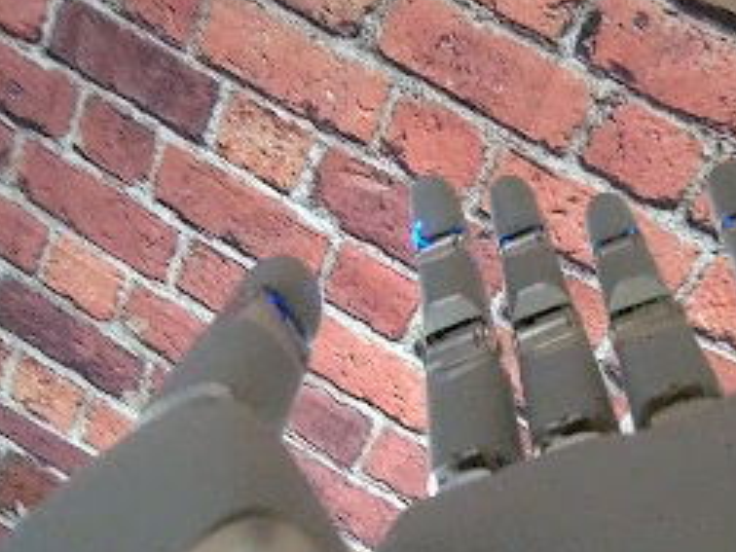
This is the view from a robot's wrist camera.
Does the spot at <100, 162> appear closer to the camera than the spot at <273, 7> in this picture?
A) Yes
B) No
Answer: B
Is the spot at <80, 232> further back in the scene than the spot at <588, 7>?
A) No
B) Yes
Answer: B
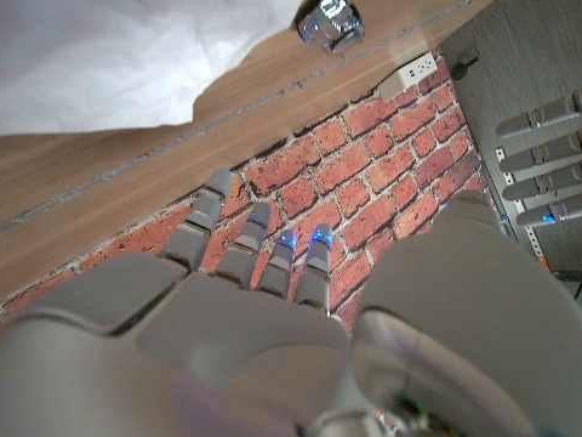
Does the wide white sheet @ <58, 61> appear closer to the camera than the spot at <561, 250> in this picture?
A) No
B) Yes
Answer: B
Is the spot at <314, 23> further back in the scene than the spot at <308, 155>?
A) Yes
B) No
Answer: B
